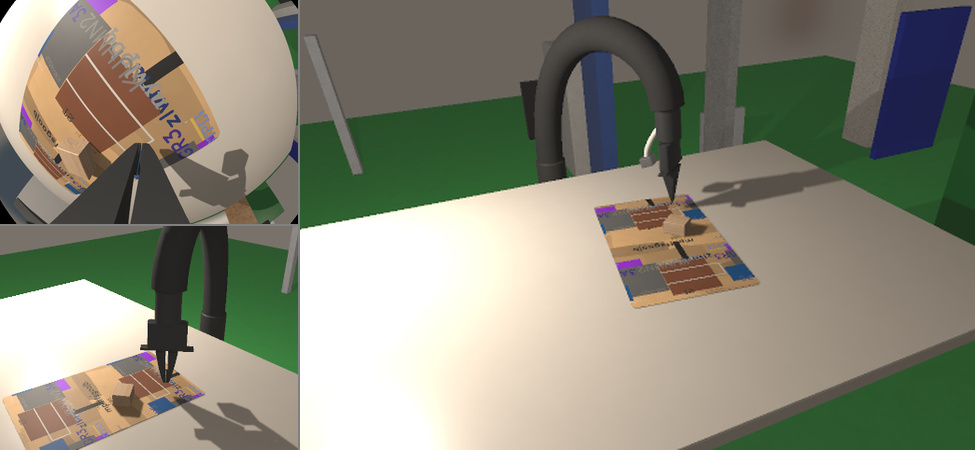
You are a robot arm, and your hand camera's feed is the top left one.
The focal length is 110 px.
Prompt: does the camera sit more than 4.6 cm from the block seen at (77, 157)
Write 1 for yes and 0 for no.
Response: 1

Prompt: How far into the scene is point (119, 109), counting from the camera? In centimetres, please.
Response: 11.3 cm.

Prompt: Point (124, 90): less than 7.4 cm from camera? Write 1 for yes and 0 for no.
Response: 0

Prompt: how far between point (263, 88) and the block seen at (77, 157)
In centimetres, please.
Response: Just about 26.2 cm.

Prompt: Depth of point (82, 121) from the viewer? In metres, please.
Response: I'd say 0.121 m.

